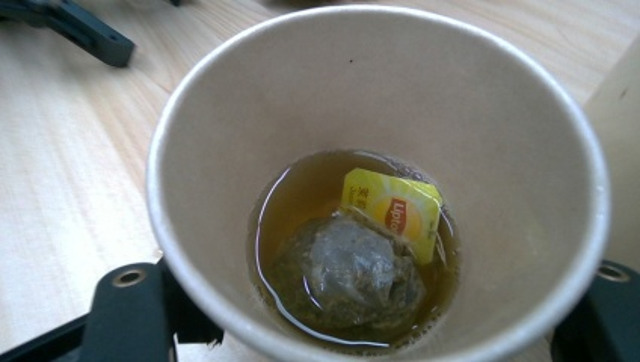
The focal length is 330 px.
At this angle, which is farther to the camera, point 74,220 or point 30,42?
point 30,42

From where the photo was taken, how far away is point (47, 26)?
0.600ft

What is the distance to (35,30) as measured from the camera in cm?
23.8

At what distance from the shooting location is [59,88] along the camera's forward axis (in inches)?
7.99

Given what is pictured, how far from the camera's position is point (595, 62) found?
199mm

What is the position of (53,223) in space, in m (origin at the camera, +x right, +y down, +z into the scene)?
(-0.121, 0.019, 0.148)

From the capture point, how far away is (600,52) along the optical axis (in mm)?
204

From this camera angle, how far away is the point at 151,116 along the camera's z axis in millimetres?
188

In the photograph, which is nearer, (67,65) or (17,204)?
(17,204)

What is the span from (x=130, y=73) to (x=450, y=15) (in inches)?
8.80

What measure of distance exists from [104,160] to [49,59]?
4.43 inches

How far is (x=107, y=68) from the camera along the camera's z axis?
0.214 meters

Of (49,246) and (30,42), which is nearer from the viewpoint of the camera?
(49,246)

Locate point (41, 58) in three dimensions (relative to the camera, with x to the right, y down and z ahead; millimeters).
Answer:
(-188, -84, 220)

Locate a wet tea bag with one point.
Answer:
(355,272)

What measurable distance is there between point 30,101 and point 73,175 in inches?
2.94

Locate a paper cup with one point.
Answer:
(378,181)

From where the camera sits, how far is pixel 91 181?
16.1 cm
